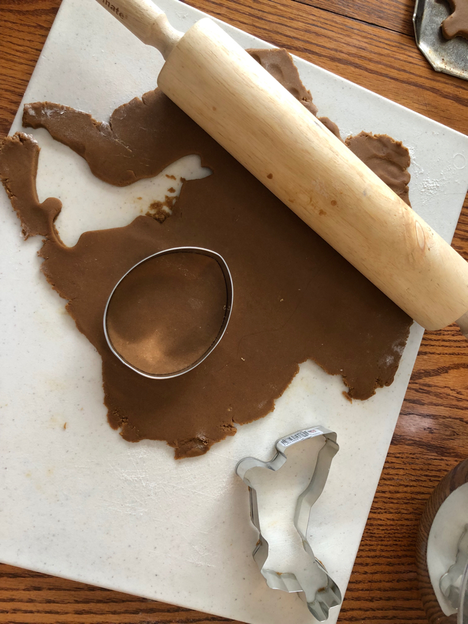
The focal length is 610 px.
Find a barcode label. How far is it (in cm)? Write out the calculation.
Pixel: (301, 436)
Edges: (280, 442), (322, 431)
Span in the image = sqrt((322 - 280)^2 + (442 - 431)^2) = 43 px
Real span ≈ 2.8 cm
Distance from the camera = focal length * real span / span in the image = 610 * 2.8 / 43 = 39.7 cm
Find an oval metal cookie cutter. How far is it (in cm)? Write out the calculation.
Pixel: (223, 323)
Edges: (133, 369), (219, 256)
Span in the image = sqrt((219 - 133)^2 + (369 - 256)^2) = 142 px
Real span ≈ 8.9 cm
Distance from the camera = focal length * real span / span in the image = 610 * 8.9 / 142 = 38.2 cm
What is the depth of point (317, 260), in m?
0.405
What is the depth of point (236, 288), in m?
0.396
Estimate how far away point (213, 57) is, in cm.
34.9
